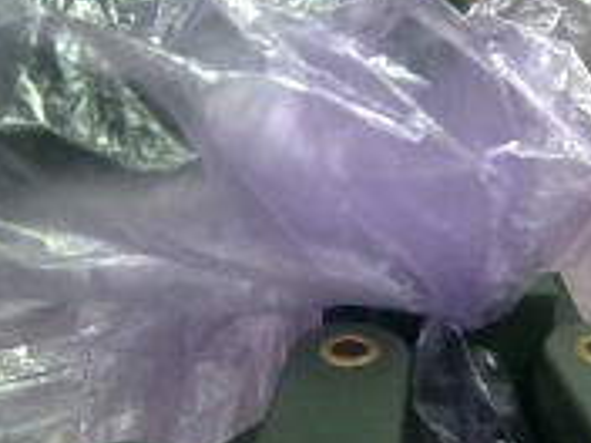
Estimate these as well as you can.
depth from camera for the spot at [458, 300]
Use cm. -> 8.0 centimeters
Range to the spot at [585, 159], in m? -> 0.080 meters
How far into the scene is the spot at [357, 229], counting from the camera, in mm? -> 80 millimeters
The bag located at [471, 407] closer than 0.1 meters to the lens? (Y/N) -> Y
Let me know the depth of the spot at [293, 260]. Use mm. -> 82 millimeters
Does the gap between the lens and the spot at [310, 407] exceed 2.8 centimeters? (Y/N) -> Y
